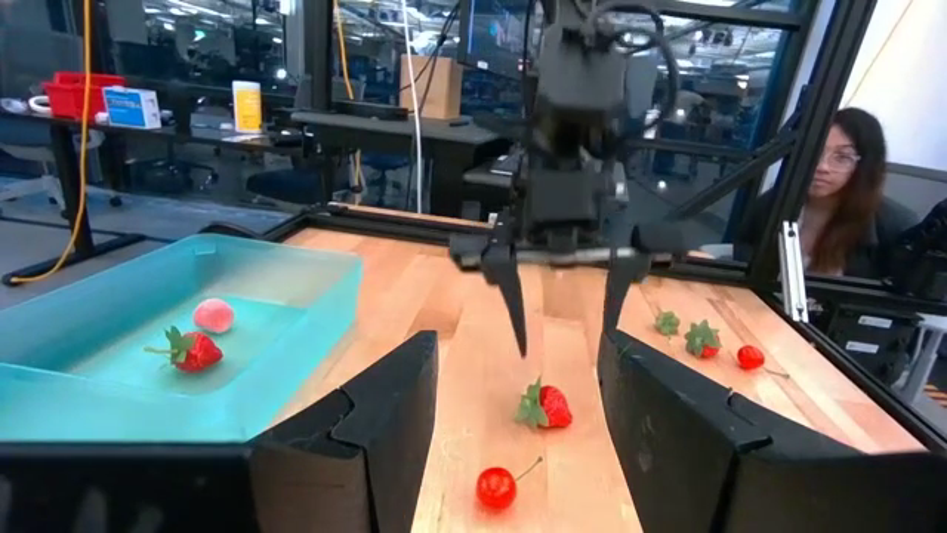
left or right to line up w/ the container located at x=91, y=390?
Left.

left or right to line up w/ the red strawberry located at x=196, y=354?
Left.

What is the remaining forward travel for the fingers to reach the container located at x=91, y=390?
It's 13.5 centimeters.

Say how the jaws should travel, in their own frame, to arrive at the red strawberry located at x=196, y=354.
It's 24.1 centimeters to the left, 14.0 centimeters down and 24.5 centimeters forward in the gripper's frame.

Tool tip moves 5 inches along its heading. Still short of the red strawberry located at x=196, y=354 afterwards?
Yes.

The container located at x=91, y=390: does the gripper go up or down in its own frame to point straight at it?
In the tool frame, pointing straight at the container located at x=91, y=390 requires the gripper to move down.

